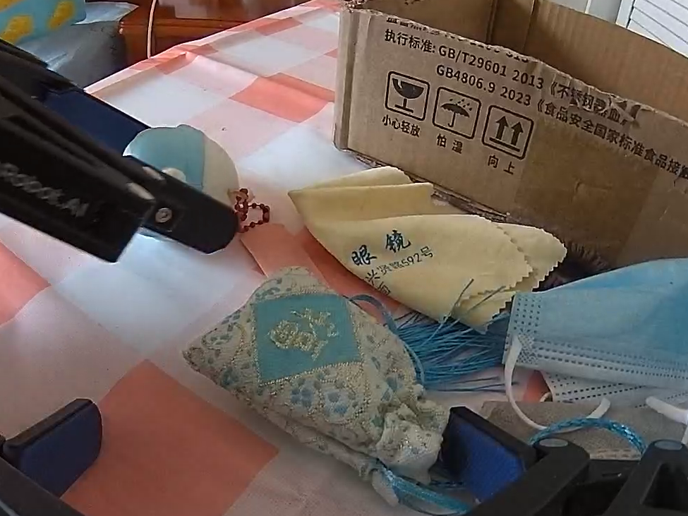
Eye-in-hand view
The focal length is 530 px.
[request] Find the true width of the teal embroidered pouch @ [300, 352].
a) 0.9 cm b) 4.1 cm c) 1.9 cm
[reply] b
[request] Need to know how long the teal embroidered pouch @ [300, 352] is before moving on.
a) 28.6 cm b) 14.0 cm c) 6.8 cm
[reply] c
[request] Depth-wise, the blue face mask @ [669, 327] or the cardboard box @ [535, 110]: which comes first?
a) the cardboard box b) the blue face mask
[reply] b
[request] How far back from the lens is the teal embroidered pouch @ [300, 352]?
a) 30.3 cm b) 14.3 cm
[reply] b
